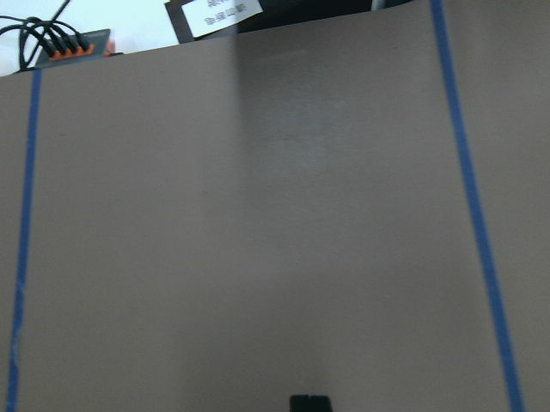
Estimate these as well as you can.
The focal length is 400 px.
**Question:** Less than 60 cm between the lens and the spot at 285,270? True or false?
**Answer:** true

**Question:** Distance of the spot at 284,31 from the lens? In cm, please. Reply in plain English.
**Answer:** In this image, the depth of the spot at 284,31 is roughly 38.5 cm.

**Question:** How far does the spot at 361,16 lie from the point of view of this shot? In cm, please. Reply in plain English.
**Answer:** The spot at 361,16 lies at roughly 37.8 cm from the camera.

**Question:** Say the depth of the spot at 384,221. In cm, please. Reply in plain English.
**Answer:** Relative to the camera, the spot at 384,221 sits at a depth of 33.1 cm.

